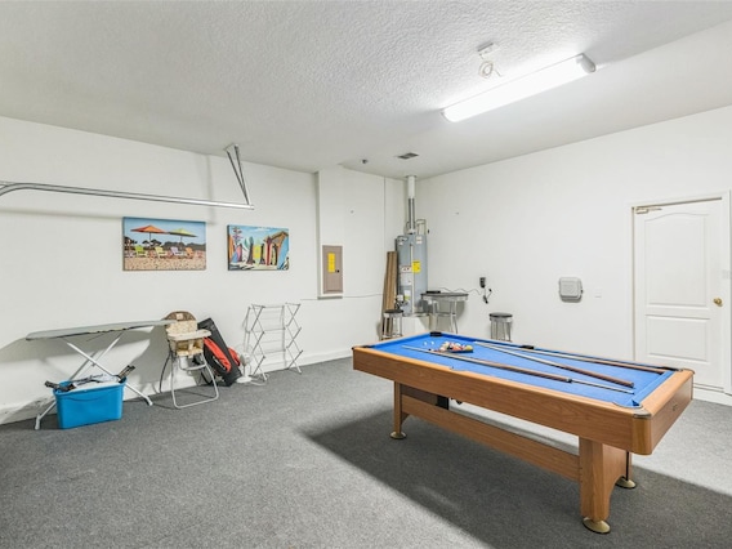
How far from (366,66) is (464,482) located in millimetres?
3028

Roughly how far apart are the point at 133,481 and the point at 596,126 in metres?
5.61

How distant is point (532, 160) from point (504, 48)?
3.10 meters

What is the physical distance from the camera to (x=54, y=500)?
228 cm

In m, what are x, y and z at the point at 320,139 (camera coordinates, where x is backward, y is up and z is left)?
(-4.34, 1.58, 0.54)

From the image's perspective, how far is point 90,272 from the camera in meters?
3.95

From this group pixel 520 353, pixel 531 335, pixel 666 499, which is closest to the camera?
pixel 666 499

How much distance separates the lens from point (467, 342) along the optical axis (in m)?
3.51

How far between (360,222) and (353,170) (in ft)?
2.86

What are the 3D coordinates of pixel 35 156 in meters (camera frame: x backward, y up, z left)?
(-3.66, 1.19, 3.34)

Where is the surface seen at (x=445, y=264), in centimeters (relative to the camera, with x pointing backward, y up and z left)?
(-651, 17, -137)

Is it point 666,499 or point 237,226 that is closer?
point 666,499

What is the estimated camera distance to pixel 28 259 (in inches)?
142

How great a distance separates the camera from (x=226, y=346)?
4762mm

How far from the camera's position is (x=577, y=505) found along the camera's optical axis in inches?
88.7

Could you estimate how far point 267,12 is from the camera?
7.18 ft

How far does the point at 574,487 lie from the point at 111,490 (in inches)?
118

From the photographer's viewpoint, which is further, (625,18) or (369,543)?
(625,18)

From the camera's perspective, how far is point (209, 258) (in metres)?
4.80

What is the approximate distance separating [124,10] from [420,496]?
342 cm

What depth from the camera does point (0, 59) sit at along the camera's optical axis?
258 centimetres

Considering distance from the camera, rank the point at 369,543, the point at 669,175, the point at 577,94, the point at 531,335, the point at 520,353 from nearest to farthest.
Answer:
the point at 369,543 < the point at 520,353 < the point at 577,94 < the point at 669,175 < the point at 531,335

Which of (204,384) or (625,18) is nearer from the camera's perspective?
(625,18)
